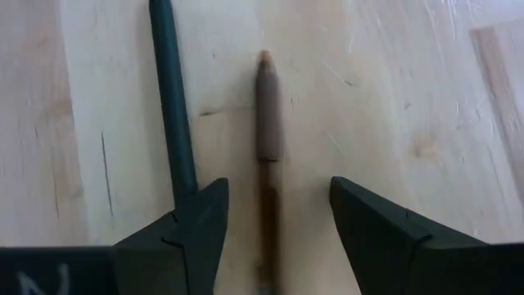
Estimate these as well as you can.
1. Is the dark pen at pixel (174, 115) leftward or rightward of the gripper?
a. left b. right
a. left
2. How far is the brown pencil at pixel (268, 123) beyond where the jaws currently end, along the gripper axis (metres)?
0.017 m
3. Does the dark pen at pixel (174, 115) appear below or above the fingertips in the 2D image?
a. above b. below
a. above
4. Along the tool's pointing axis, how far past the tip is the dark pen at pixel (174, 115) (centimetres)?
1.8 cm
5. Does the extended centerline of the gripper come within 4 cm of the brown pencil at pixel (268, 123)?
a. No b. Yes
b. Yes
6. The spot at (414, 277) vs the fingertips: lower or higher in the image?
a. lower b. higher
a. lower
